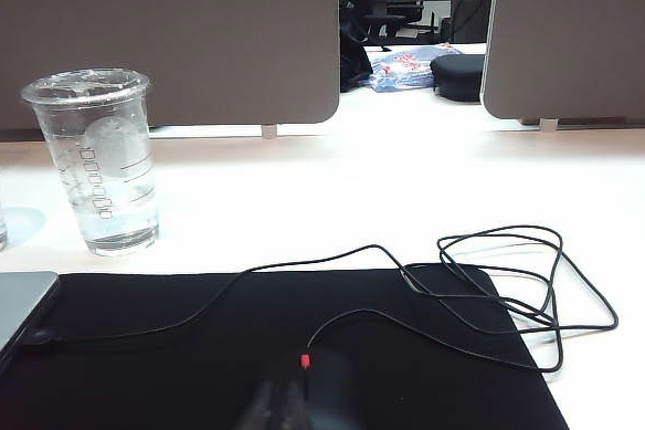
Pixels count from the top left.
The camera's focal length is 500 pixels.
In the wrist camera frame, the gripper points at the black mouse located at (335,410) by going down.
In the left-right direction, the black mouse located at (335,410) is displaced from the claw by 0.9 centimetres right.
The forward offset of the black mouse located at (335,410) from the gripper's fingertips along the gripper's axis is 11.6 centimetres.
